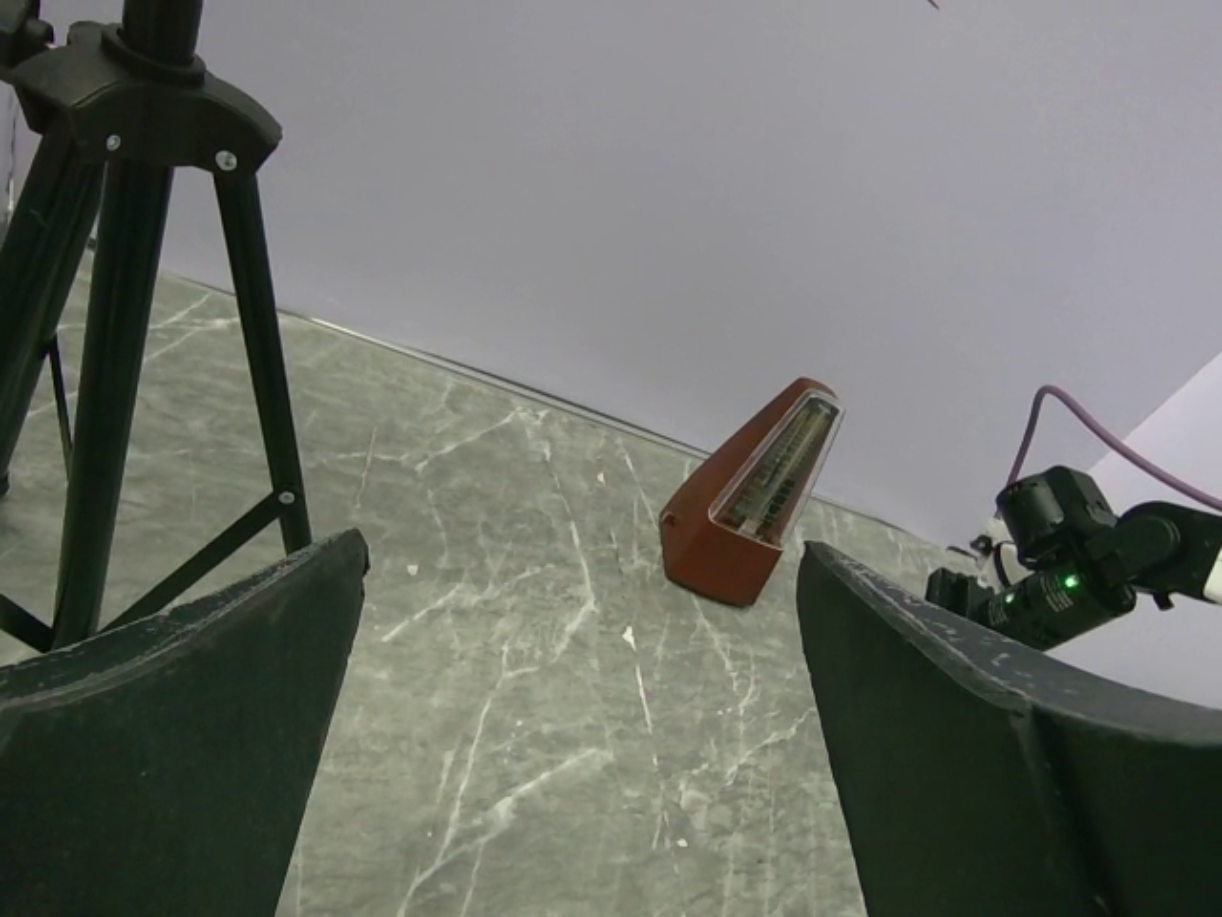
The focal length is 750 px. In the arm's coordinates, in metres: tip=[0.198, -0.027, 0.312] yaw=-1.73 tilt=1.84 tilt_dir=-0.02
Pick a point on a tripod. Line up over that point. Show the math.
Tripod: pixel (125, 106)
Where the gripper would land: below the image
Error right in the image ~ -0.145 m
Error up in the image ~ 0.109 m
Image right, in the arm's axes = (cos(yaw), sin(yaw)) = (cos(-1.73), sin(-1.73)) = (-0.159, -0.987)
Image up, in the arm's axes = (-sin(yaw), cos(yaw)) = (0.987, -0.159)
Move = error right * image right + error up * image up = -0.145 * (-0.159, -0.987) + 0.109 * (0.987, -0.159) = (0.131, 0.126) m
Goal = tip + move = (0.198, -0.027) + (0.131, 0.126) = (0.329, 0.099) m
Length of the move = sqrt(0.131**2 + 0.126**2) = 0.182 m
Lined up to begin with (within 0.02 m)? 0.182 >= 0.02, so no
